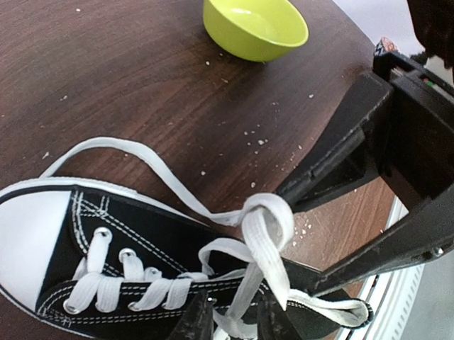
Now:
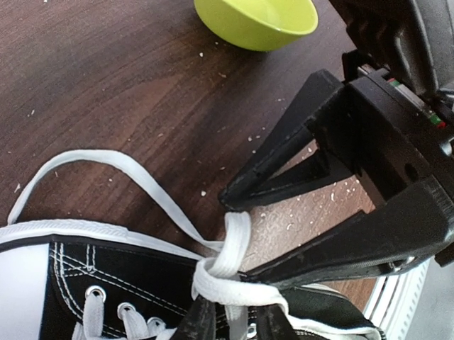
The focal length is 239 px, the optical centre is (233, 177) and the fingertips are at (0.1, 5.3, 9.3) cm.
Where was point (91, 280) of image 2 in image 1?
[102, 222]
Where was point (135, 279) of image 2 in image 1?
[140, 229]
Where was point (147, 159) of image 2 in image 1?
[158, 141]
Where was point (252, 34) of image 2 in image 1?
[251, 47]
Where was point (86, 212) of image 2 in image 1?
[103, 179]
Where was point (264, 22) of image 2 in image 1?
[258, 35]
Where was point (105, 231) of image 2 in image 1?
[118, 189]
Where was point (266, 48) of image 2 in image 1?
[263, 59]
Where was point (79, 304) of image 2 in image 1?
[87, 240]
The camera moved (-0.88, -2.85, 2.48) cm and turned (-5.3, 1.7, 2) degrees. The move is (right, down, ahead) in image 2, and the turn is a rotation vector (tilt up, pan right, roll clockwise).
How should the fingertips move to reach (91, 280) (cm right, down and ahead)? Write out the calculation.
Same point in image 1: (102, 222)
Lens distortion: too large to triangulate
Estimated depth ≈ 8.4 cm
Right of the camera ≈ -6.1 cm
Down from the camera ≈ 4.4 cm
Offset = (right, down, depth) − fingertips = (-6.1, 4.4, 8.4) − (0.1, 5.3, 9.3) = (-6.2, -0.9, -0.9) cm
Between the fingers? no
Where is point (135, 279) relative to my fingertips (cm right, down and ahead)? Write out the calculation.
Same point in image 1: (140, 229)
Lens distortion: too large to triangulate
Estimated depth ≈ 9.6 cm
Right of the camera ≈ -4.5 cm
Down from the camera ≈ 4.7 cm
Offset = (right, down, depth) − fingertips = (-4.5, 4.7, 9.6) − (0.1, 5.3, 9.3) = (-4.6, -0.6, 0.3) cm
Between the fingers? maybe
